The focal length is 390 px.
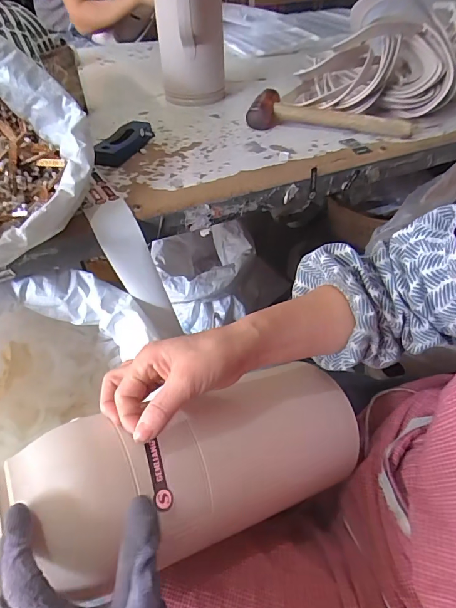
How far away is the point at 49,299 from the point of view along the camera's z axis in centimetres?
56.1

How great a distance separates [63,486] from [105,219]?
1.183 ft

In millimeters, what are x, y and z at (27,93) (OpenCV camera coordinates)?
(-269, -283, 525)

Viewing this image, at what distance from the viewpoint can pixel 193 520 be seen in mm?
293

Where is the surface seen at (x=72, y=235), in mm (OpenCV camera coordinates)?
(-207, -90, 520)

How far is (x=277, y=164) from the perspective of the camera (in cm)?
64.8

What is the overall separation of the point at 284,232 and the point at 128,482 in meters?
1.419

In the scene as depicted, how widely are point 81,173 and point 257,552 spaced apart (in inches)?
19.17

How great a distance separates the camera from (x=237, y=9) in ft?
4.346

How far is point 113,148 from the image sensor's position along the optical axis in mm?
655

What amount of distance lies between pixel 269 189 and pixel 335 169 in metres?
0.128

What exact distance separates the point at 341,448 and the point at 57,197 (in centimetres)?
43.4

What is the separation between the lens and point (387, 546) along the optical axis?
1.140ft

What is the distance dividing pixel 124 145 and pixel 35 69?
16.9 cm

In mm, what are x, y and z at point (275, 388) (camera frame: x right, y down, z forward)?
(47, 83, 386)

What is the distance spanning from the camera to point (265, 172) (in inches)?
24.85

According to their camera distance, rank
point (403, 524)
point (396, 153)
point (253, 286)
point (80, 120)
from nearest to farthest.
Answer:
point (403, 524), point (80, 120), point (396, 153), point (253, 286)

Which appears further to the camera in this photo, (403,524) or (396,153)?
(396,153)

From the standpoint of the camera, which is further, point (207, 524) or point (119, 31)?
point (119, 31)

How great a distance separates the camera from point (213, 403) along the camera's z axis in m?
0.340

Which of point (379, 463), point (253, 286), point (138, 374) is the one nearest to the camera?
point (138, 374)

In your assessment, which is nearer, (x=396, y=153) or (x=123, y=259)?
(x=123, y=259)

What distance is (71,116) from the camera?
54.8 cm
